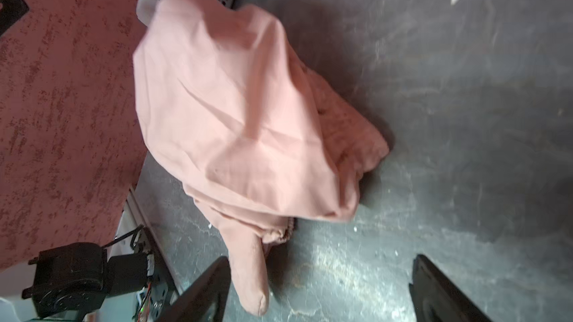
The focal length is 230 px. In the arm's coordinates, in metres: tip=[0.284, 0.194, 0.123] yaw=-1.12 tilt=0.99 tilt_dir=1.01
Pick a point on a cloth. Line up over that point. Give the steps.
Cloth: pixel (269, 148)
Where the gripper would land: (403, 247)
Offset right in the picture: about -0.071 m
Offset up in the picture: about 0.070 m
Picture right, in the arm's axes = (cos(yaw), sin(yaw)) = (cos(-1.12), sin(-1.12)) = (0.436, -0.900)
Picture up, in the arm's axes = (-sin(yaw), cos(yaw)) = (0.900, 0.436)
Move = offset right * picture right + offset up * picture up = -0.071 * (0.436, -0.900) + 0.070 * (0.900, 0.436) = (0.032, 0.094) m
Goal = tip + move = (0.284, 0.194) + (0.032, 0.094) = (0.316, 0.288) m
Distance to move = sqrt(0.032^2 + 0.094^2) = 0.099 m
Lined up already (within 0.02 m)? 0.099 >= 0.02, so no
